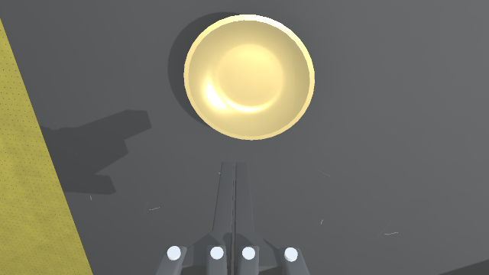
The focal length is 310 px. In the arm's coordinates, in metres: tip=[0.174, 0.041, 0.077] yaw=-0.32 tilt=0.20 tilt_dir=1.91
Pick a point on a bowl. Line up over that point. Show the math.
Bowl: at (249, 77)
Spot straight below the gripper: (250, 102)
Error right in the image: about -0.002 m
Error up in the image: about 0.018 m
Image right, in the arm's axes = (cos(yaw), sin(yaw)) = (cos(-0.32), sin(-0.32)) = (0.949, -0.315)
Image up, in the arm's axes = (-sin(yaw), cos(yaw)) = (0.315, 0.949)
Move = error right * image right + error up * image up = -0.002 * (0.949, -0.315) + 0.018 * (0.315, 0.949) = (0.004, 0.018) m
Goal = tip + move = (0.174, 0.041) + (0.004, 0.018) = (0.178, 0.059) m
Distance to move = sqrt(0.004^2 + 0.018^2) = 0.018 m
Lined up already (within 0.02 m)? 0.018 < 0.02, so yes
